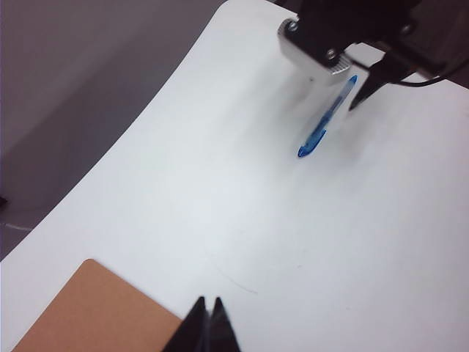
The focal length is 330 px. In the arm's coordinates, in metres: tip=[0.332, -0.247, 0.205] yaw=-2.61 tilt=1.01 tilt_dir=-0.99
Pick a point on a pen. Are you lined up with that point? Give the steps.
Pen: at (315, 137)
Where the gripper would land if lowered straight down: (249, 346)
Offset right in the picture ≈ 0.082 m
Offset up in the picture ≈ 0.232 m
Picture right, in the arm's axes = (cos(yaw), sin(yaw)) = (cos(-2.61), sin(-2.61)) = (-0.862, -0.507)
Picture up, in the arm's axes = (-sin(yaw), cos(yaw)) = (0.507, -0.862)
Move = offset right × picture right + offset up × picture up = 0.082 × (-0.862, -0.507) + 0.232 × (0.507, -0.862) = (0.047, -0.242) m
New position = tip + move = (0.332, -0.247) + (0.047, -0.242) = (0.379, -0.489) m
Distance to move = √(0.047² + (-0.242)²) = 0.247 m
Lined up (within 0.02 m)? 0.247 ≥ 0.02, so no
